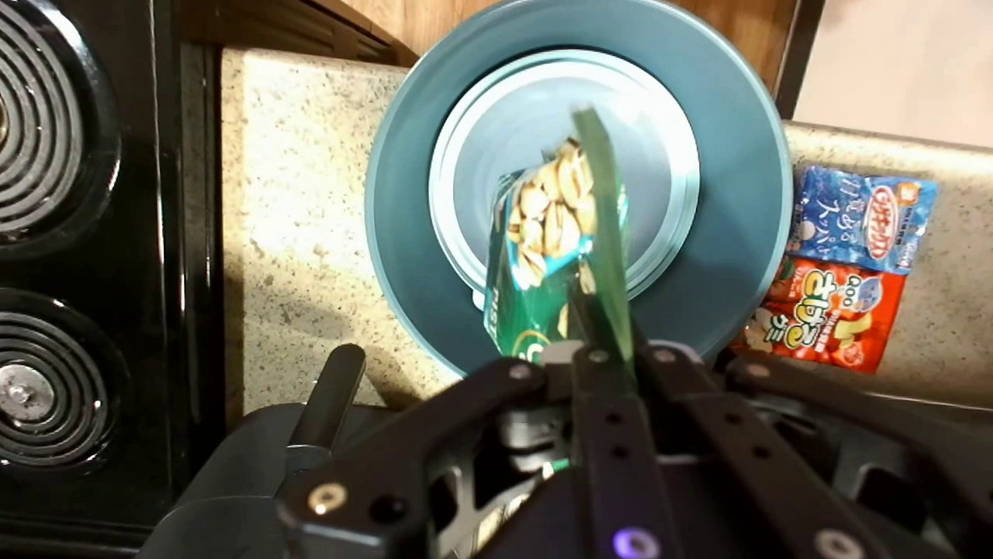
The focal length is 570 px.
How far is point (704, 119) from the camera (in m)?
0.436
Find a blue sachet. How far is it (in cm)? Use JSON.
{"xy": [859, 214], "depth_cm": 51.5}
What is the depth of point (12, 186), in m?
0.444
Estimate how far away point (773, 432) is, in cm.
9.5
